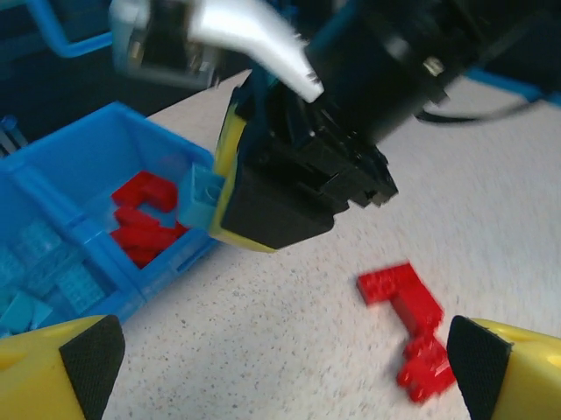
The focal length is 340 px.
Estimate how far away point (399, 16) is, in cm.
11.9
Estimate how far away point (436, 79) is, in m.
0.13
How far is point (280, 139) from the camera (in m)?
0.13
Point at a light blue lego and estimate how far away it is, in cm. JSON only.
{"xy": [202, 185], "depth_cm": 18.7}
